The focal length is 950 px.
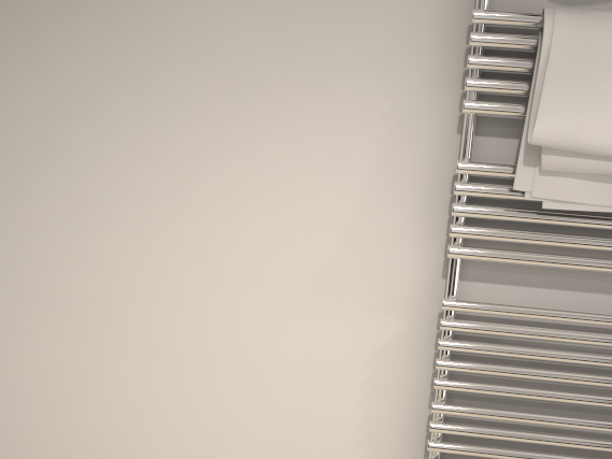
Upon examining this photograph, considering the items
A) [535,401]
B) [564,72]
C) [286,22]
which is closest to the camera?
[564,72]

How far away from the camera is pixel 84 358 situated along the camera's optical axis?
1694mm

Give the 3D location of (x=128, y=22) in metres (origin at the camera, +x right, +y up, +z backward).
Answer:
(-0.29, 0.34, -1.55)

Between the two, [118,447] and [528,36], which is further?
[118,447]

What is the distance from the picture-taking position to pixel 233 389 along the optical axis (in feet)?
5.51

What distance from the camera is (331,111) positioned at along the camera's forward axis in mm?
1551

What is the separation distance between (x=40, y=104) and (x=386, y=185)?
598mm

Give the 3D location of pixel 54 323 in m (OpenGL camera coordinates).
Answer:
(-0.45, -0.17, -1.68)

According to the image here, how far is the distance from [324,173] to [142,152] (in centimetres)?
31

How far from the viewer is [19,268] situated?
1665 mm

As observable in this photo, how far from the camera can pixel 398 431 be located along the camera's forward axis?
5.47 ft

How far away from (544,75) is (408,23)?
23 cm

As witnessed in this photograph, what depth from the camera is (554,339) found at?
1559 millimetres

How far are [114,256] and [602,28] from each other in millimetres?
874

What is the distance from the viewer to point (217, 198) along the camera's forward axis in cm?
160

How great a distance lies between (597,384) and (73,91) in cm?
99

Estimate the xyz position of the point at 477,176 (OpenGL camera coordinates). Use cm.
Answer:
(28, 9, -155)

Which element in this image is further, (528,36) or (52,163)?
(52,163)

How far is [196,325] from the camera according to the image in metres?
1.66

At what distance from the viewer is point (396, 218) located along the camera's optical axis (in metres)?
1.58

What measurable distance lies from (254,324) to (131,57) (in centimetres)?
50

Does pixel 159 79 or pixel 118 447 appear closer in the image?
pixel 159 79

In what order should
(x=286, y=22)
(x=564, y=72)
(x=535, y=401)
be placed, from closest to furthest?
(x=564, y=72)
(x=286, y=22)
(x=535, y=401)
